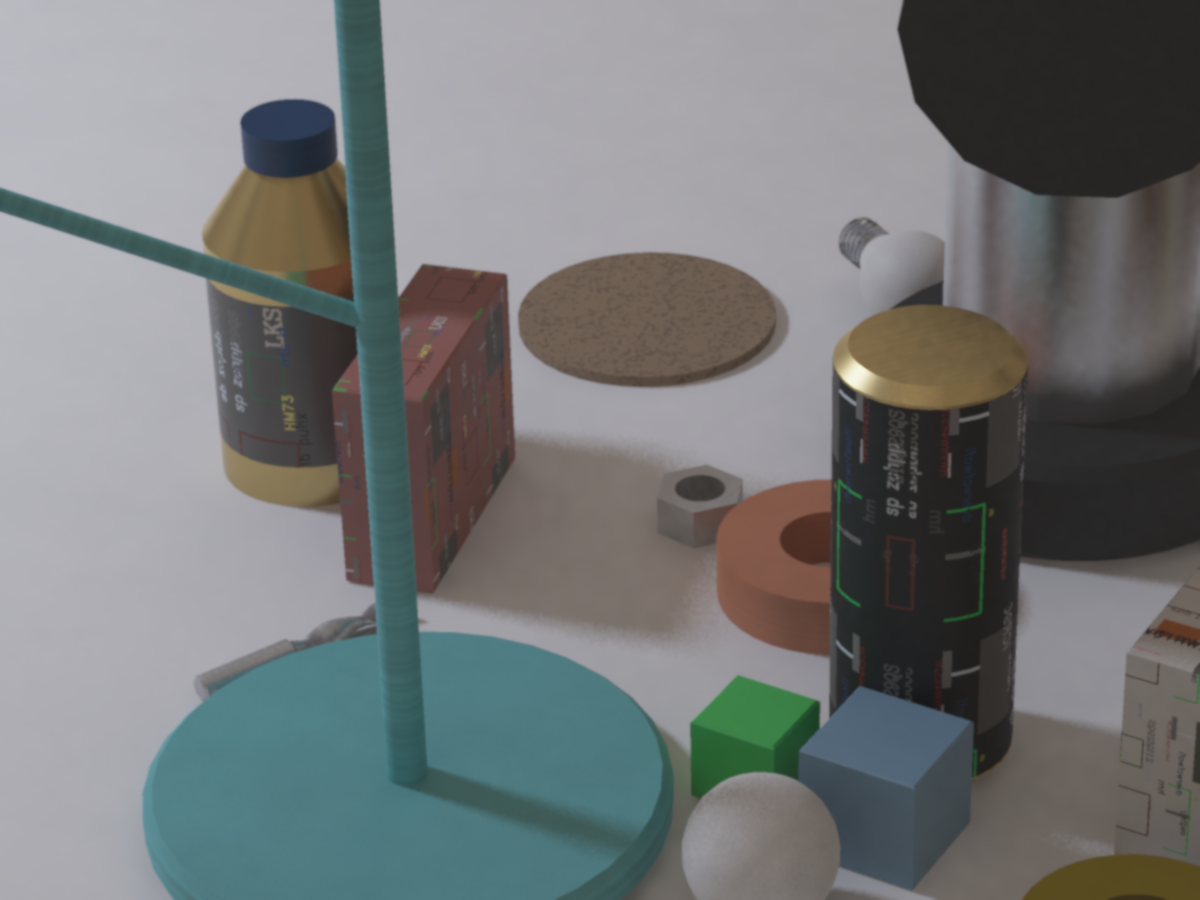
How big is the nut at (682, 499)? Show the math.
Real span ≈ 2.3 cm
Edges: (659, 490), (724, 516)
Span in pixels = sqrt((724 - 659)^2 + (516 - 490)^2) = 70 px
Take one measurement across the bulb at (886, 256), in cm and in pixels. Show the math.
Real span ≈ 2.8 cm
Edges: (860, 269), (933, 235)
Span in pixels = sqrt((933 - 860)^2 + (269 - 235)^2) = 81 px
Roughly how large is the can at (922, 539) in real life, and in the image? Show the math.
Real span ≈ 11.2 cm
Edges: (916, 703), (932, 305)
Span in pixels = sqrt((932 - 916)^2 + (703 - 305)^2) = 398 px
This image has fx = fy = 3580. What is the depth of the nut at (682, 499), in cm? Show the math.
Distance = focal length * real span / span in pixels = 3580 * 2.3 / 70 = 117.6 cm
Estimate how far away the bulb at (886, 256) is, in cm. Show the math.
Distance = focal length * real span / span in pixels = 3580 * 2.8 / 81 = 123.8 cm
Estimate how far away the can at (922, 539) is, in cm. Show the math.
Distance = focal length * real span / span in pixels = 3580 * 11.2 / 398 = 100.7 cm
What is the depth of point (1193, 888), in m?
0.95
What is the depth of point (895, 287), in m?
1.23
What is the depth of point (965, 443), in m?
0.96
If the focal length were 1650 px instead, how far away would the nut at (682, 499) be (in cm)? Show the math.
Distance = focal length * real span / span in pixels = 1650 * 2.3 / 70 = 54.2 cm
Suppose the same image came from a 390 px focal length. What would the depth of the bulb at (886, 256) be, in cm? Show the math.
Distance = focal length * real span / span in pixels = 390 * 2.8 / 81 = 13.5 cm
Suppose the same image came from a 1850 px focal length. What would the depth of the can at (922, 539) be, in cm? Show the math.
Distance = focal length * real span / span in pixels = 1850 * 11.2 / 398 = 52.1 cm
